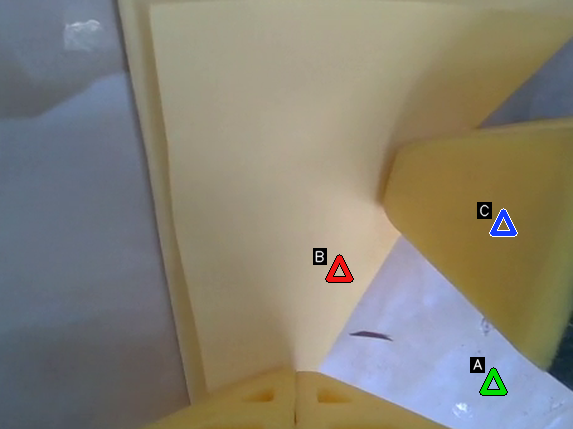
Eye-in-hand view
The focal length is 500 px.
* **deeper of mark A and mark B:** mark A
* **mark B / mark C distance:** 4cm
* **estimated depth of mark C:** 7cm
